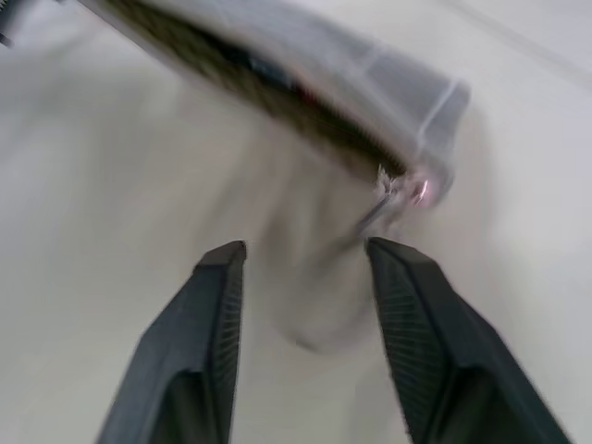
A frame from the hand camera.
Q1. depth of the spot at (419, 324)
A1. 66 mm

Q2. How much further away from here is the spot at (294, 191) than the spot at (413, 388)?
A2. 113 mm

Q3. I need the actual distance from the spot at (191, 301) to the spot at (413, 388), not the on-screen one.
A3. 45 mm

Q4. Camera distance of the spot at (236, 289)?
A4. 83 mm

